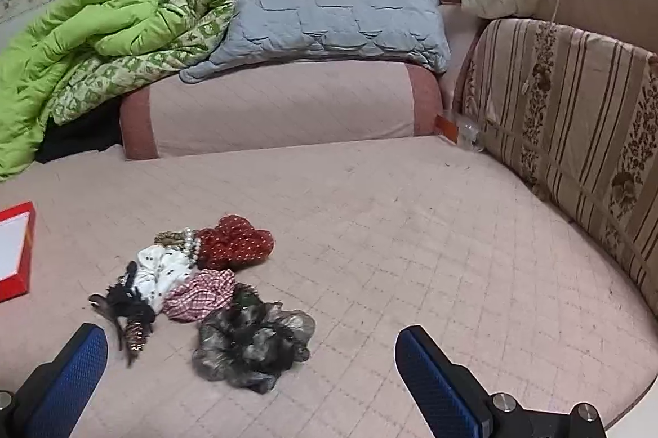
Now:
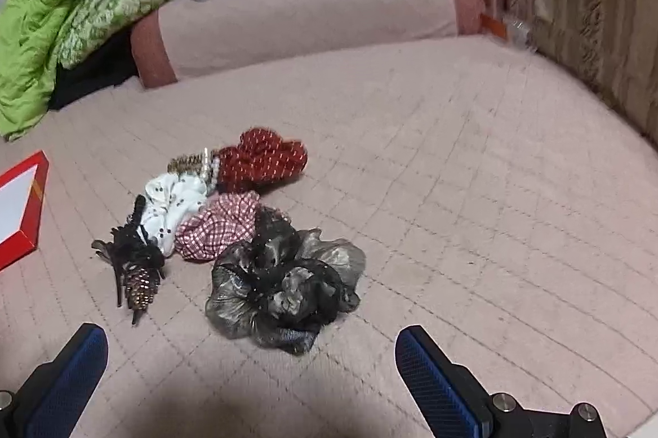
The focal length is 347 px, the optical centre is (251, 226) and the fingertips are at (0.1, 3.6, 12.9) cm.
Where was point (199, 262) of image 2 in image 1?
[183, 322]
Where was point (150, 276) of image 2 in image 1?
[142, 329]
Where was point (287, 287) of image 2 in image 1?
[256, 341]
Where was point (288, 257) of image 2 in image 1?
[257, 320]
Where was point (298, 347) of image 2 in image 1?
[264, 386]
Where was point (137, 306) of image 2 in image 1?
[132, 352]
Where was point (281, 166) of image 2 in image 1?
[252, 250]
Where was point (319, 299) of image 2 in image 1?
[280, 351]
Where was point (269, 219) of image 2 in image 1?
[244, 292]
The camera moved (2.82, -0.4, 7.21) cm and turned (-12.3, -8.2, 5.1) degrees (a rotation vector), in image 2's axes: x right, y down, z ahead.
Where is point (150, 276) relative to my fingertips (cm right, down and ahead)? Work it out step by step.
Match in image 1: (142, 329)
Lens distortion: too large to triangulate
Depth ≈ 27.1 cm
Right of the camera ≈ -8.3 cm
Down from the camera ≈ 4.1 cm
Offset = (right, down, depth) - fingertips = (-8.3, 4.1, 27.1) - (0.1, 3.6, 12.9) = (-8.4, 0.5, 14.2) cm
Is that point where the fingertips would close? no
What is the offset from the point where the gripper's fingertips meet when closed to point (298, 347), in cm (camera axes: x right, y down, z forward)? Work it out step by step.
Match in image 1: (264, 386)
Lens distortion: too large to triangulate
Depth ≈ 19.8 cm
Right of the camera ≈ 2.8 cm
Down from the camera ≈ 7.2 cm
Offset = (right, down, depth) - fingertips = (2.8, 7.2, 19.8) - (0.1, 3.6, 12.9) = (2.7, 3.6, 6.9) cm
Is that point where the fingertips would close? no
